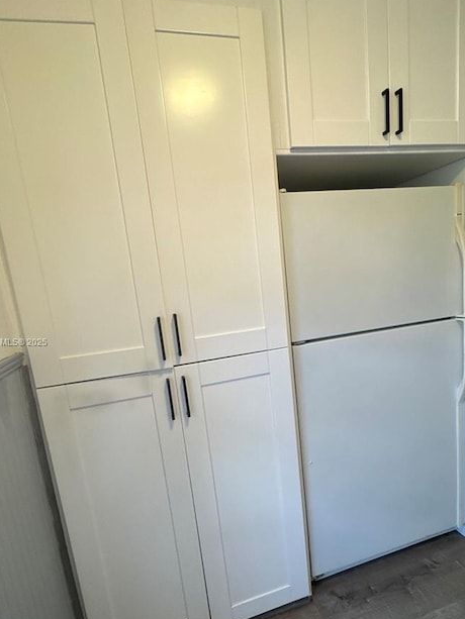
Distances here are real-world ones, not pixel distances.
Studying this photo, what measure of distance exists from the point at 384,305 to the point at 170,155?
979mm

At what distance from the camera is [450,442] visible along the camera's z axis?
1535mm

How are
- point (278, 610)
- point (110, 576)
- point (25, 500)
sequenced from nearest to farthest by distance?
point (25, 500) → point (110, 576) → point (278, 610)

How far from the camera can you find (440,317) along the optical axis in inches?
57.9

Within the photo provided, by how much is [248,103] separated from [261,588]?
1.78 meters

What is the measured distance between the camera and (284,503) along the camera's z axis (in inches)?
49.4

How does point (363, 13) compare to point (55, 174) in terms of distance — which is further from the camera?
point (363, 13)

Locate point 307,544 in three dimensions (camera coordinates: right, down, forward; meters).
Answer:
(0.33, 1.02, 1.35)

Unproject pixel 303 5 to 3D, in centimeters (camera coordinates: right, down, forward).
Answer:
(23, -97, 120)

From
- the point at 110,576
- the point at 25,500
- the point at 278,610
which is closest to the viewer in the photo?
the point at 25,500

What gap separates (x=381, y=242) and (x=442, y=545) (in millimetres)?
1529

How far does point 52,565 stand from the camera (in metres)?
1.02

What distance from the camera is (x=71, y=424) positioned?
1054 mm

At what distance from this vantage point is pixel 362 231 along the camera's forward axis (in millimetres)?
1343

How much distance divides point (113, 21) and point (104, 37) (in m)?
0.05

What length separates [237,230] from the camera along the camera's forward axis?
1155 millimetres

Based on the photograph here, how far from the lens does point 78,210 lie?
1039 mm

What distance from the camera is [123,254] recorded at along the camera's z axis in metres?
1.07

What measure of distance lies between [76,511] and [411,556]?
1.56 meters

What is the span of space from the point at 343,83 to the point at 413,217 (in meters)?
0.56

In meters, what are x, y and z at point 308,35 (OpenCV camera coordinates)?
(0.25, -0.89, 1.21)

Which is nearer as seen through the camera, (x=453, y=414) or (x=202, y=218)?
(x=202, y=218)

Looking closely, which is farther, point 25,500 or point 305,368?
point 305,368
